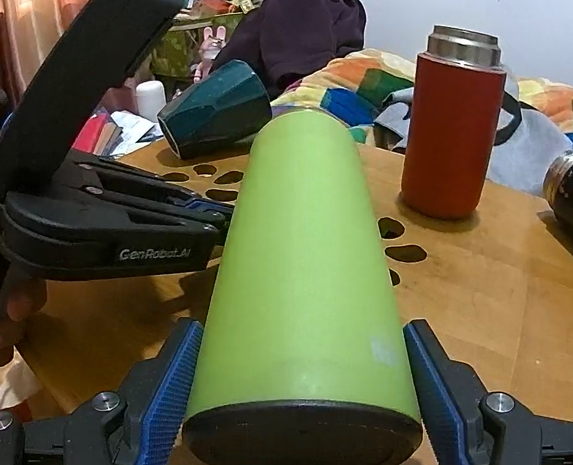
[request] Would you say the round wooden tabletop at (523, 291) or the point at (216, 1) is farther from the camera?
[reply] It would be the point at (216, 1).
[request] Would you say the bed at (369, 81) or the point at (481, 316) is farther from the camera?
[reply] It would be the bed at (369, 81).
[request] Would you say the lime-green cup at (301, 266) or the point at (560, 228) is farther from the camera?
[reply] It would be the point at (560, 228).
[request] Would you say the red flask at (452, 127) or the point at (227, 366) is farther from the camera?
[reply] It would be the red flask at (452, 127).
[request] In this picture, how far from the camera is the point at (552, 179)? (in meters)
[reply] Approximately 0.237 meters.
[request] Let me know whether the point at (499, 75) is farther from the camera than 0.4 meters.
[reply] no
